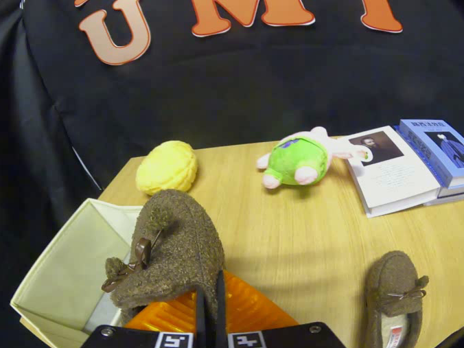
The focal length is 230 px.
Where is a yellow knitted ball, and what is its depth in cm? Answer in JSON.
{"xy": [167, 167], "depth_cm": 51.4}
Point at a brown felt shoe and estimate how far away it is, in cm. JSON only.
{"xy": [171, 252], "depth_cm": 12.9}
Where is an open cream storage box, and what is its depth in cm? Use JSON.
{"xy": [62, 280], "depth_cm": 28.0}
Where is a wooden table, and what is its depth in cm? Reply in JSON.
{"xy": [316, 246], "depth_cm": 34.5}
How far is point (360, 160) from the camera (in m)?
0.43
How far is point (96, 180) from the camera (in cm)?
110.8
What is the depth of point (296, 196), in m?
0.45
